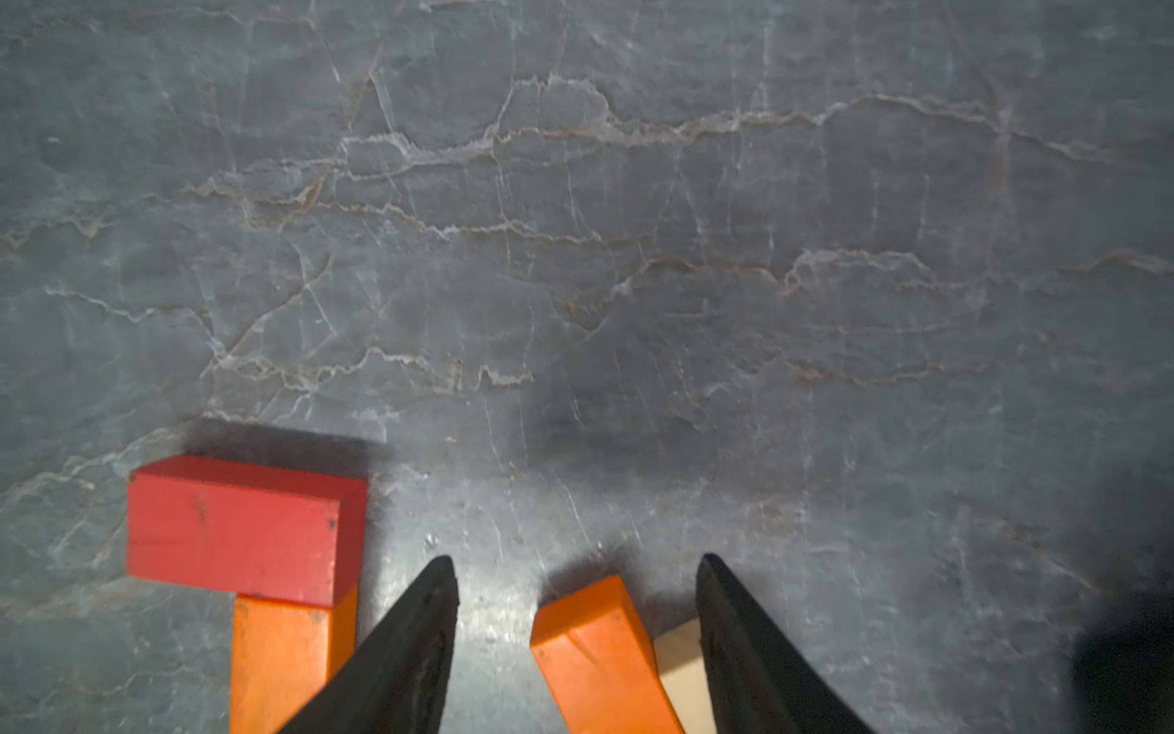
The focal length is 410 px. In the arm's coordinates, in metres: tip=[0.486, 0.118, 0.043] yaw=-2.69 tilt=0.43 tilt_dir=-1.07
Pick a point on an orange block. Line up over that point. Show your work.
Orange block: at (589, 638)
Spot straight below the gripper: (582, 525)
Gap right in the picture ~ 0.003 m
Gap up in the picture ~ -0.024 m
Picture right, in the arm's axes = (cos(yaw), sin(yaw)) = (cos(-2.69), sin(-2.69)) = (-0.900, -0.436)
Picture up, in the arm's axes = (-sin(yaw), cos(yaw)) = (0.436, -0.900)
Move = gap right * picture right + gap up * picture up = 0.003 * (-0.900, -0.436) + (-0.024) * (0.436, -0.900) = (-0.013, 0.020) m
New position = tip + move = (0.486, 0.118) + (-0.013, 0.020) = (0.473, 0.138) m
Distance to move = sqrt((-0.013)**2 + 0.020**2) = 0.024 m
Lined up before the move (within 0.02 m)? 0.024 >= 0.02, so no
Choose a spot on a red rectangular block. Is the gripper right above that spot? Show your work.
Red rectangular block: at (258, 531)
Spot straight below the gripper: (582, 525)
Gap right in the picture ~ -0.090 m
Gap up in the picture ~ 0.004 m
Picture right, in the arm's axes = (cos(yaw), sin(yaw)) = (cos(-2.69), sin(-2.69)) = (-0.900, -0.436)
Picture up, in the arm's axes = (-sin(yaw), cos(yaw)) = (0.436, -0.900)
Move = gap right * picture right + gap up * picture up = -0.090 * (-0.900, -0.436) + 0.004 * (0.436, -0.900) = (0.083, 0.036) m
New position = tip + move = (0.486, 0.118) + (0.083, 0.036) = (0.569, 0.154) m
Distance to move = sqrt(0.083**2 + 0.036**2) = 0.090 m
Lined up (within 0.02 m)? 0.090 >= 0.02, so no
